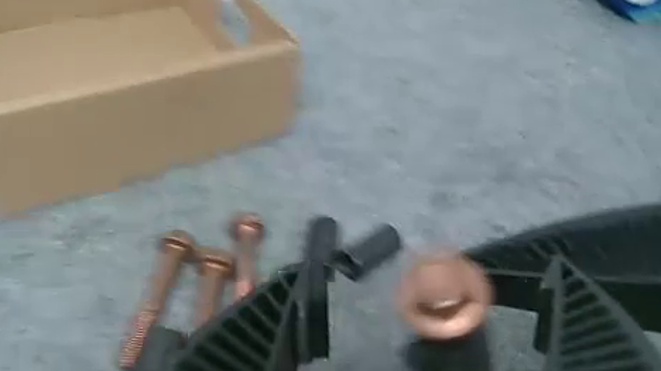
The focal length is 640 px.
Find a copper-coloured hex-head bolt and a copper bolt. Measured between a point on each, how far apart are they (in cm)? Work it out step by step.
Copper-coloured hex-head bolt: at (445, 296), depth ≈ 13.7 cm
Copper bolt: at (178, 246), depth ≈ 32.3 cm
Gap across the image ≈ 11.3 cm
Depth gap = 32.3 − 13.7 = 18.6 cm
Straight-line distance = √(gap across the image² + depth gap²) = √(11.3² + 18.6²) = 21.8 cm
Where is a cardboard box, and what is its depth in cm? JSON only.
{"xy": [84, 69], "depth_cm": 43.6}
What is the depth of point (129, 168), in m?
0.359
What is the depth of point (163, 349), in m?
0.276
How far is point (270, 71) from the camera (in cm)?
37.2
